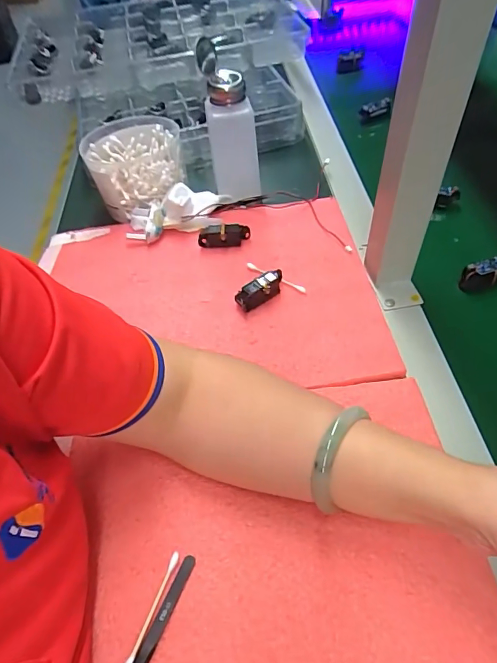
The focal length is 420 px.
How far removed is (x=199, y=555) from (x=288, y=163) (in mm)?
513

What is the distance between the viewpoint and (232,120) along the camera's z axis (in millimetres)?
477

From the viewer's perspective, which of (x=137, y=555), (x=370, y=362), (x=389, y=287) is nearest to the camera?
(x=137, y=555)

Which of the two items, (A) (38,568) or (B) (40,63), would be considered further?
(B) (40,63)

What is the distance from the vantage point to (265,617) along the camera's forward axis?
247mm

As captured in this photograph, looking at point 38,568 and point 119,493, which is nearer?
point 38,568

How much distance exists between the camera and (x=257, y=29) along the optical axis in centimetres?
70.0

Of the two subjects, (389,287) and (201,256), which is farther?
(201,256)

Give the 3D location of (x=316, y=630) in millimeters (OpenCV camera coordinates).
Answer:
(42, 182, 240)

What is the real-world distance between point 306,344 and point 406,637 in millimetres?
228

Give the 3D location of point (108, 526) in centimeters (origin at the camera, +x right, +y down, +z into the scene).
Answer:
(-10.0, 13.9, 29.1)

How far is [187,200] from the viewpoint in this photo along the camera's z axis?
0.489m

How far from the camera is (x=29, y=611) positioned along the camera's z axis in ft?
0.666

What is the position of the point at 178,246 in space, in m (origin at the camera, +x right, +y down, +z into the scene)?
(-0.079, -0.095, 0.490)

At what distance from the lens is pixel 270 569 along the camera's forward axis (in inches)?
10.41

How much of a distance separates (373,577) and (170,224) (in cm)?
40.6

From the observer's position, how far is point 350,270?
433mm

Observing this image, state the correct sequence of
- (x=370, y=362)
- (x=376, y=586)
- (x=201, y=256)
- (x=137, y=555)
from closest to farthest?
1. (x=376, y=586)
2. (x=137, y=555)
3. (x=370, y=362)
4. (x=201, y=256)

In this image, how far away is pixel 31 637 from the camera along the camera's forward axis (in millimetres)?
200

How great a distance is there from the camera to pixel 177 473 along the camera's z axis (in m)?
0.315

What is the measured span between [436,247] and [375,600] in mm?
507

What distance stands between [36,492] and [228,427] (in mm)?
113

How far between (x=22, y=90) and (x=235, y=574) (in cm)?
70.5
